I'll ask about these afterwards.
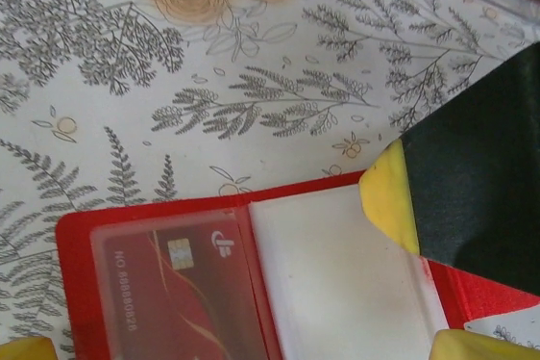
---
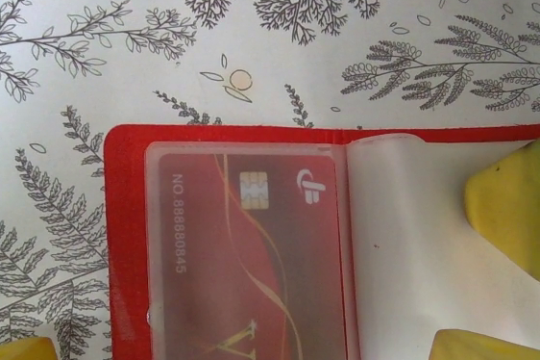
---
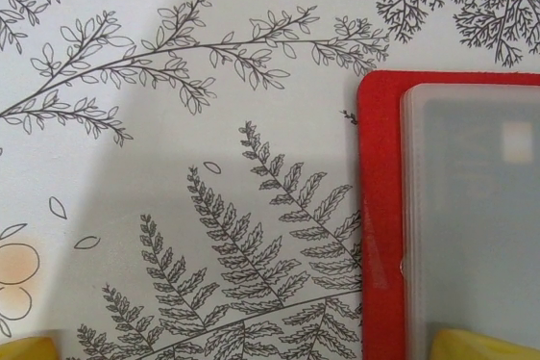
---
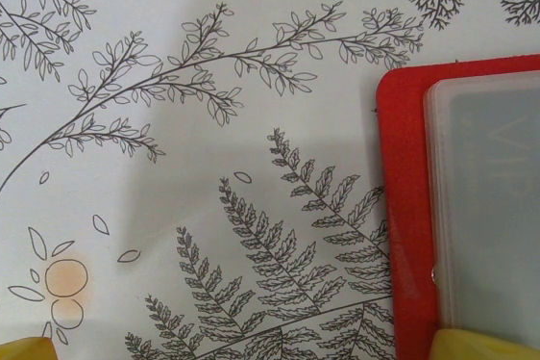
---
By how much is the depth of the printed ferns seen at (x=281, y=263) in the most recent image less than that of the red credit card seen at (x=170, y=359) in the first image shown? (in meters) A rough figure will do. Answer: 0.03
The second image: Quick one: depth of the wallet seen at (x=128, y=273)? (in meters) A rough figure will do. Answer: 0.10
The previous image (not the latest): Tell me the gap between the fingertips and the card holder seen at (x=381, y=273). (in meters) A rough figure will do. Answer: 0.04
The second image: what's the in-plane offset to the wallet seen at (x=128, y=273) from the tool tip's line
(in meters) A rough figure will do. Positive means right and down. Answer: -0.03, -0.01
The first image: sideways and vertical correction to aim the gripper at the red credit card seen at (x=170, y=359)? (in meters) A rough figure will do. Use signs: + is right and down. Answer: -0.03, 0.03
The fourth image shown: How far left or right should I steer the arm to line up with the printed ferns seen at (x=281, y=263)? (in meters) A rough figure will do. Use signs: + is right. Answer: 0.01
